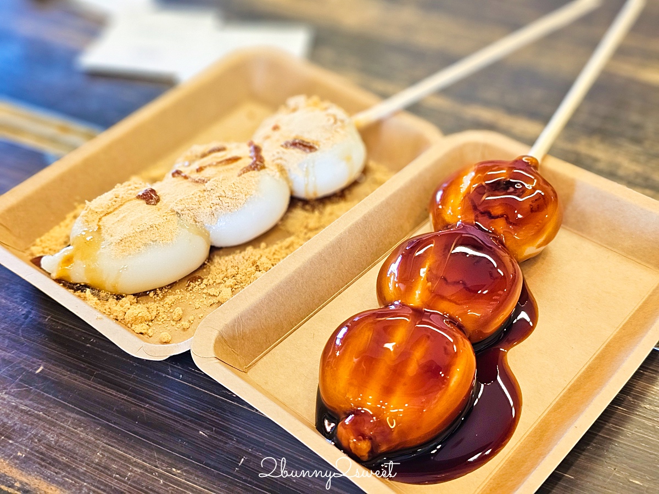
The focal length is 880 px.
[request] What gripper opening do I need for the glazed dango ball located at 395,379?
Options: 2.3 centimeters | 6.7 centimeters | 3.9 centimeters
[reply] 3.9 centimeters
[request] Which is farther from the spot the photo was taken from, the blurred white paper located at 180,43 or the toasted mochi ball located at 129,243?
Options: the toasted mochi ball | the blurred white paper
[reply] the blurred white paper
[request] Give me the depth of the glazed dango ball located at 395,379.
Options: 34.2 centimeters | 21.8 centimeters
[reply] 21.8 centimeters
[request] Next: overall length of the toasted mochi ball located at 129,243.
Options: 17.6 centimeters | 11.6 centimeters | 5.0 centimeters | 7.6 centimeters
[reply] 5.0 centimeters
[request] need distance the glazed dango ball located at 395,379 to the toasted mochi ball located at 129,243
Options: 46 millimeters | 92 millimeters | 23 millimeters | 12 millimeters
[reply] 92 millimeters
